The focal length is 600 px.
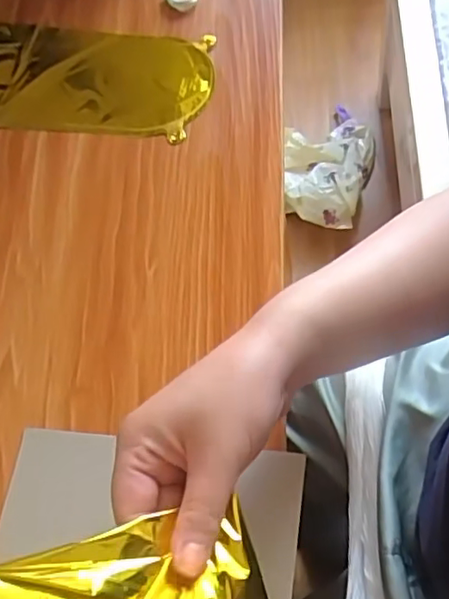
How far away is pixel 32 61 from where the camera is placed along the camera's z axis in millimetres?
598

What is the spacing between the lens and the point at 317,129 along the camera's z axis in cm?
164.1

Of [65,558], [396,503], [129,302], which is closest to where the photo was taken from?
[65,558]

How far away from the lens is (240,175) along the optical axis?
49.1 cm

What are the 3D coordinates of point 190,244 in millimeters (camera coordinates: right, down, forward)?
(-24, -41, 471)

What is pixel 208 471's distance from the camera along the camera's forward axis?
28.1 cm

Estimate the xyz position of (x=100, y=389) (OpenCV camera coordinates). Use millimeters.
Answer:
(-83, 63, 422)

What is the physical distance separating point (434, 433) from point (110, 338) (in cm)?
31.9

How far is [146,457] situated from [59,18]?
0.467 m

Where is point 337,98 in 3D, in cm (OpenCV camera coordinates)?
(31.5, -54.2, 163.1)

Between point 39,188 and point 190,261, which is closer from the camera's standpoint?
point 190,261

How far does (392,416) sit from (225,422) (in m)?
0.331

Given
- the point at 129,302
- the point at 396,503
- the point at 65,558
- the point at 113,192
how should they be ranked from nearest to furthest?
the point at 65,558 → the point at 129,302 → the point at 113,192 → the point at 396,503

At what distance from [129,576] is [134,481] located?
42 mm

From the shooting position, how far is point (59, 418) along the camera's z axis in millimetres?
420

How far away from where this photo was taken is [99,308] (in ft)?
1.482

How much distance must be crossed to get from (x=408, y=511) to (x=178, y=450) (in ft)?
1.164

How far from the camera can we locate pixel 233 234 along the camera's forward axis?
0.471 meters

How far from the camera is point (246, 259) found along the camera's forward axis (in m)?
0.457

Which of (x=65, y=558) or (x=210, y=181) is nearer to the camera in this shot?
(x=65, y=558)

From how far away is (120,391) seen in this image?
41.8cm

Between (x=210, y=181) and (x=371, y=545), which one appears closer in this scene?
(x=210, y=181)

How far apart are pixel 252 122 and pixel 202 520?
0.348 meters
